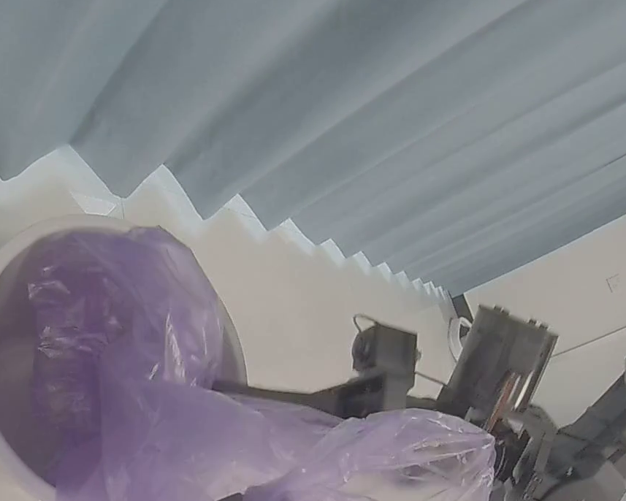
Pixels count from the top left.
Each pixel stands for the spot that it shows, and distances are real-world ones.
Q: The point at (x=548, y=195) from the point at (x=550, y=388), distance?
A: roughly 133.8 cm
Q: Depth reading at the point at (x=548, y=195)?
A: roughly 123.2 cm
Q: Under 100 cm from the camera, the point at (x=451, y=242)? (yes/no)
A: no
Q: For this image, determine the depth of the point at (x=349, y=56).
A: roughly 52.1 cm
